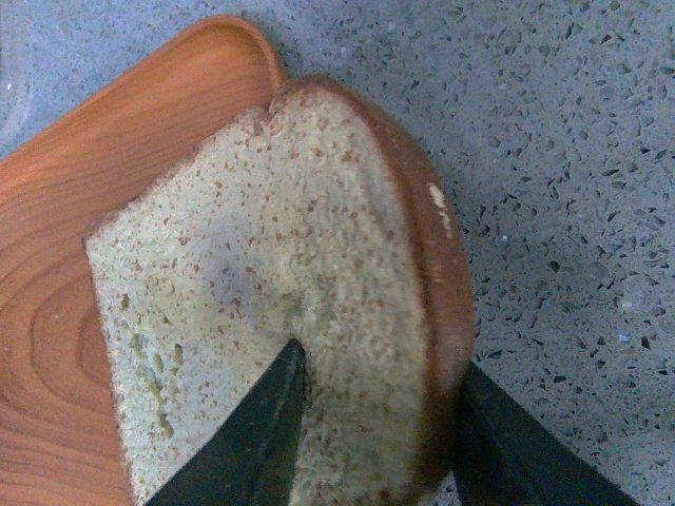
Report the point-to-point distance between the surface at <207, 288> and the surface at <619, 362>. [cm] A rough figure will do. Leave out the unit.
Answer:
11
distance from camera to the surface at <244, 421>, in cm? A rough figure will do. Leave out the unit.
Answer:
7
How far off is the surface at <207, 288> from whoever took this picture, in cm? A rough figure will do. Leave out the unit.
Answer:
12
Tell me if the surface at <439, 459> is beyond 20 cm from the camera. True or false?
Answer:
False.
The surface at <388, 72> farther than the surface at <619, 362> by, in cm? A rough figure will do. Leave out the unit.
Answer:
3
